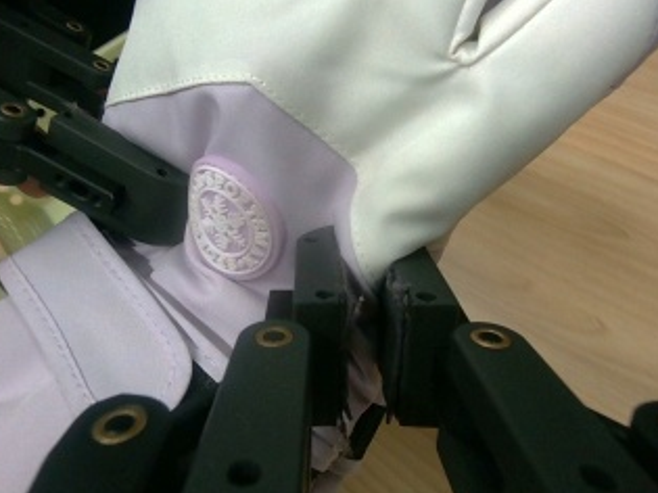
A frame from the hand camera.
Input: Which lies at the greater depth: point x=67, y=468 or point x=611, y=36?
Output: point x=611, y=36
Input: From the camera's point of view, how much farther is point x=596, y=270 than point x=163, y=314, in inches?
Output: 6.6 inches
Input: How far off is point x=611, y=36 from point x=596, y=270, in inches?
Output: 8.9 inches
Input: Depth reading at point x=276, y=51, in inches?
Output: 3.1 inches
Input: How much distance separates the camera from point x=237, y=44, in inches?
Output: 3.2 inches
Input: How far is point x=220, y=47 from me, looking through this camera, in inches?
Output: 3.3 inches
